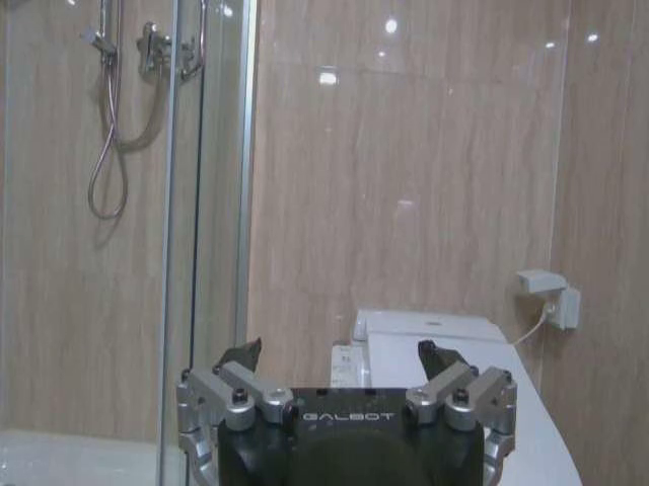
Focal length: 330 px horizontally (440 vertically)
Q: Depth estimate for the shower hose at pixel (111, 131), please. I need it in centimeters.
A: 109.8 cm
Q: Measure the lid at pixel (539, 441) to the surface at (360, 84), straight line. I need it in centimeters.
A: 88.9 cm
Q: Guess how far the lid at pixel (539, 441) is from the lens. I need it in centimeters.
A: 61.2 cm
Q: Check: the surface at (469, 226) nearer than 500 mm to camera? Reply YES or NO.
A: NO
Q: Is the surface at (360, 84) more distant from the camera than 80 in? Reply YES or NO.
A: NO
